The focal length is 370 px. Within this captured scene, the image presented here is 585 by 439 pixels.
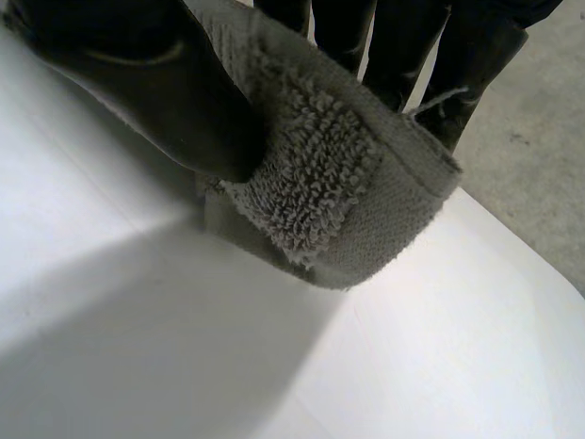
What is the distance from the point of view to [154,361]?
0.407ft

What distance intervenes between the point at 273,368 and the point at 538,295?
39.9 centimetres

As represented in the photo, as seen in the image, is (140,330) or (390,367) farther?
(390,367)

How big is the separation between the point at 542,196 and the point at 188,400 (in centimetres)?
60.7

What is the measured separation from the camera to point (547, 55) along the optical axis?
507 mm

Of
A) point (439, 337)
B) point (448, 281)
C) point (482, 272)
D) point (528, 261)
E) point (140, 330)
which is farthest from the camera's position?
point (528, 261)

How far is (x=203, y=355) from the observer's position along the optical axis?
0.135m

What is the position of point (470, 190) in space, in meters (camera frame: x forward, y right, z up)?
(0.603, 0.290, 0.047)

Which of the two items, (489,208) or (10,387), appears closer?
(10,387)

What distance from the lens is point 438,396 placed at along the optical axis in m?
0.194

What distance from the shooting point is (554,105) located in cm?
52.0

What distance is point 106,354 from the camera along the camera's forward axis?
0.117 metres

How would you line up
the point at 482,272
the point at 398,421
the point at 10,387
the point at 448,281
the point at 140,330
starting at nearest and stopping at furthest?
the point at 10,387, the point at 140,330, the point at 398,421, the point at 448,281, the point at 482,272

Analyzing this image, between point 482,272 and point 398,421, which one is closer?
point 398,421

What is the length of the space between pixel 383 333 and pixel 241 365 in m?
0.092

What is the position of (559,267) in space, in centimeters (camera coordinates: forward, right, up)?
(57.5, 41.5, -7.4)

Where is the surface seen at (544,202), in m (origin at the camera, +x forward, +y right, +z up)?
(0.560, 0.381, 0.026)

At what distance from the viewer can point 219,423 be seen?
0.404ft

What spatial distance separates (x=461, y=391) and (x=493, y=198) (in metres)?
0.464

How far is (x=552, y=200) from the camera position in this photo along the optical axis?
55.4cm

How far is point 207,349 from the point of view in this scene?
137mm

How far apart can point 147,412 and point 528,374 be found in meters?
0.273

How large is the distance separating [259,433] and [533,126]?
58.7cm
